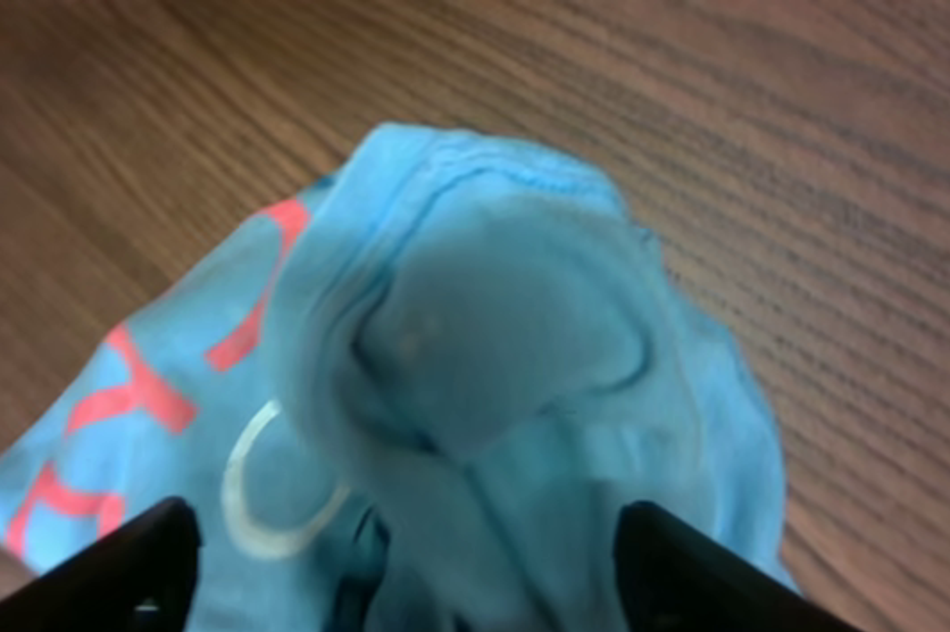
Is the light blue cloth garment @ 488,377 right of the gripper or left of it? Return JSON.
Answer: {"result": "right"}
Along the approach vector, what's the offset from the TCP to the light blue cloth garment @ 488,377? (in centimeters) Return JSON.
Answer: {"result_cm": 2.3}
